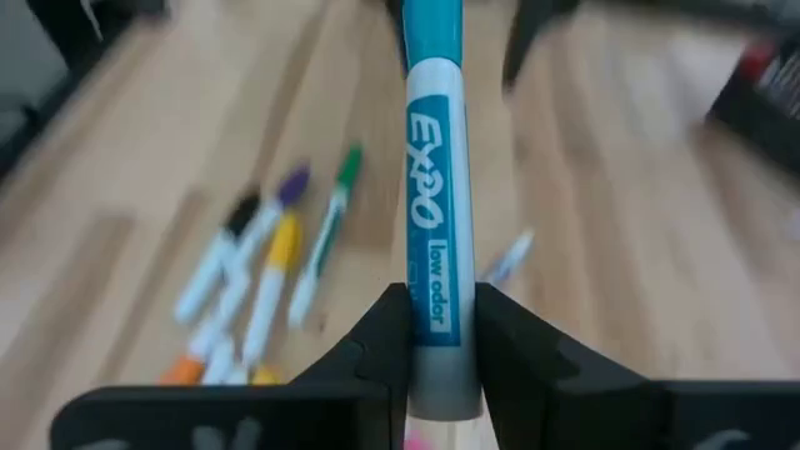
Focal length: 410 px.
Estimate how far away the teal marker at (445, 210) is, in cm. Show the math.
True span ≈ 1.7 cm
Opposite edges: (407, 211), (471, 210)
Span in the image = √((471 − 407)² + (211 − 210)²) = 64 px
Depth = focal length × true span ÷ span in the image = 410 × 1.7 ÷ 64 = 10.9 cm
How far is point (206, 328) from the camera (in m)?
0.205
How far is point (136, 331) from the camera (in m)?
0.206
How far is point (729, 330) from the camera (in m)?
0.269
